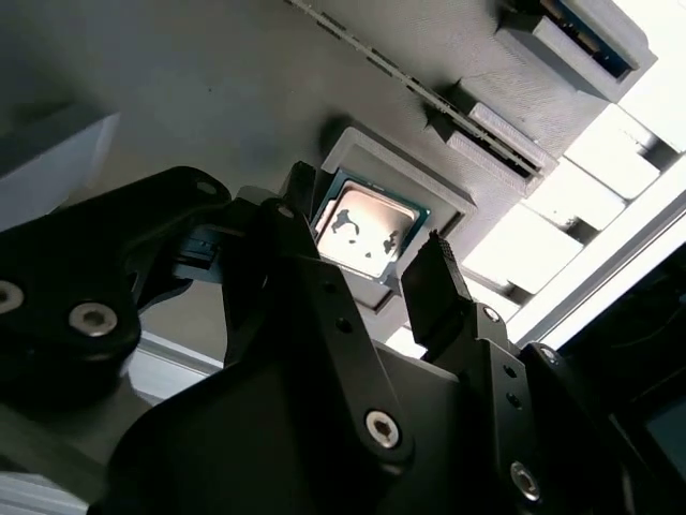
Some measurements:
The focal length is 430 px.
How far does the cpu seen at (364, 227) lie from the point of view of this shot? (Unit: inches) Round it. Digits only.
6
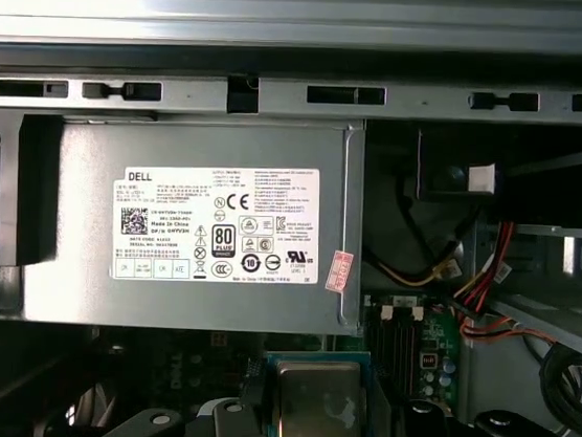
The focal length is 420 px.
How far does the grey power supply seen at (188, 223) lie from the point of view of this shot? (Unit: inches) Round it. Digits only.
6
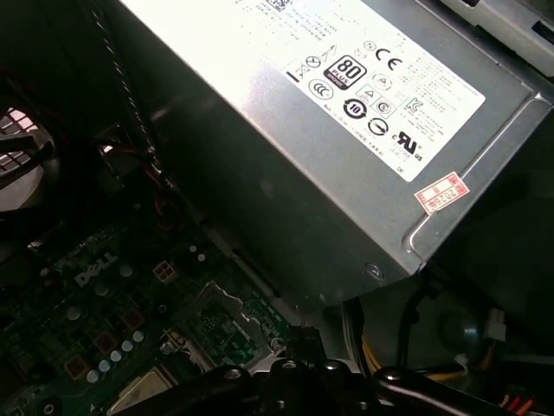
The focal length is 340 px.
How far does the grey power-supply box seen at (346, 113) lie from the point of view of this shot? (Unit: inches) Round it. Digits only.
4
